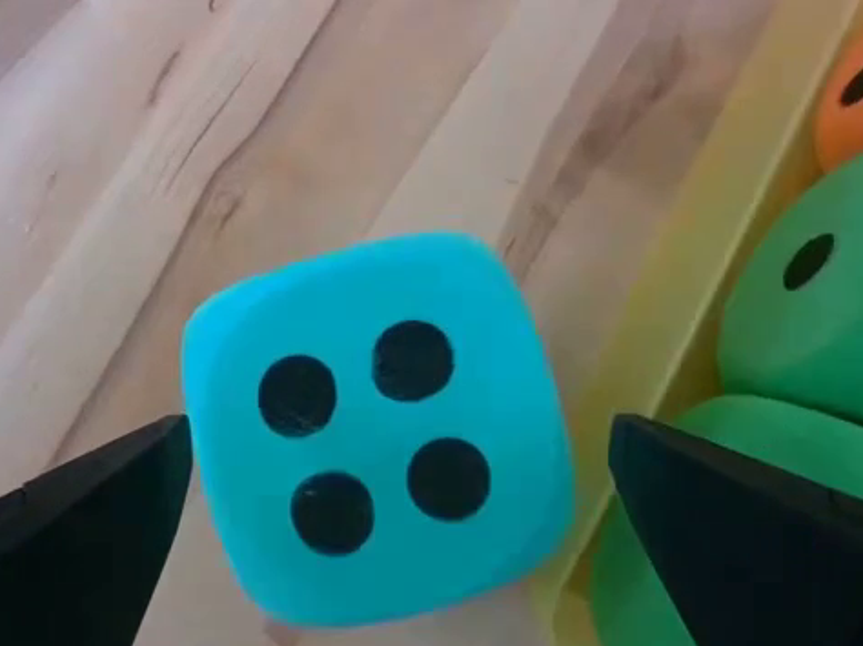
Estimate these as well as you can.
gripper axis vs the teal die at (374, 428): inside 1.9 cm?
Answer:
yep
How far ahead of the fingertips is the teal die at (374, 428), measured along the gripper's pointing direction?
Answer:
0.5 in
